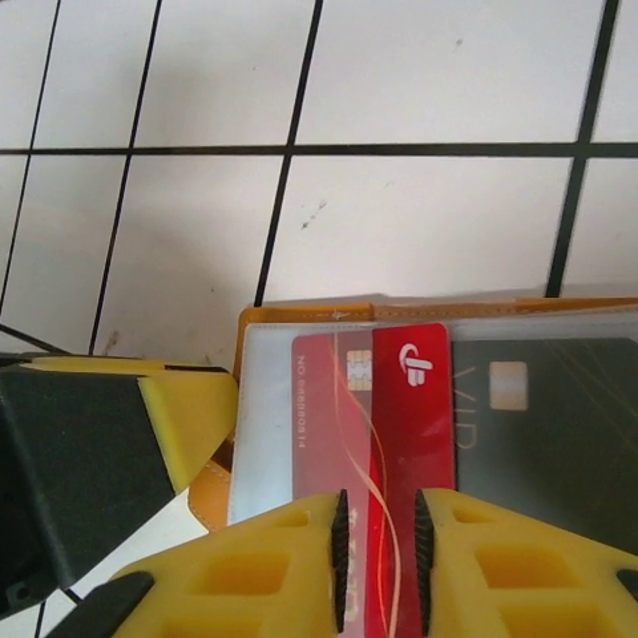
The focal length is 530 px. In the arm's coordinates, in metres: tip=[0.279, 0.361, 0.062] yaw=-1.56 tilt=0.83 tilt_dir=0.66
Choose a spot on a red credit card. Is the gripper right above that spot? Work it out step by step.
Red credit card: at (391, 399)
Spot straight below the gripper: (470, 489)
Offset right in the image ≈ -0.020 m
Offset up in the image ≈ 0.021 m
Image right, in the arm's axes = (cos(yaw), sin(yaw)) = (cos(-1.56), sin(-1.56)) = (0.011, -1.000)
Image up, in the arm's axes = (-sin(yaw), cos(yaw)) = (1.000, 0.011)
Move = offset right × image right + offset up × image up = -0.020 × (0.011, -1.000) + 0.021 × (1.000, 0.011) = (0.021, 0.020) m
New position = tip + move = (0.279, 0.361) + (0.021, 0.020) = (0.300, 0.381) m
Length of the move = √(0.021² + 0.020²) = 0.029 m
Lined up (within 0.02 m)? 0.029 ≥ 0.02, so no
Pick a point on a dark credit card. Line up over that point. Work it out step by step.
Dark credit card: at (550, 425)
Spot straight below the gripper: (470, 489)
Offset right in the image ≈ 0.019 m
Offset up in the image ≈ 0.015 m
Image right, in the arm's axes = (cos(yaw), sin(yaw)) = (cos(-1.56), sin(-1.56)) = (0.011, -1.000)
Image up, in the arm's axes = (-sin(yaw), cos(yaw)) = (1.000, 0.011)
Move = offset right × image right + offset up × image up = 0.019 × (0.011, -1.000) + 0.015 × (1.000, 0.011) = (0.015, -0.019) m
New position = tip + move = (0.279, 0.361) + (0.015, -0.019) = (0.294, 0.342) m
Length of the move = √(0.015² + (-0.019)²) = 0.024 m
Already lined up (within 0.02 m)? 0.024 ≥ 0.02, so no
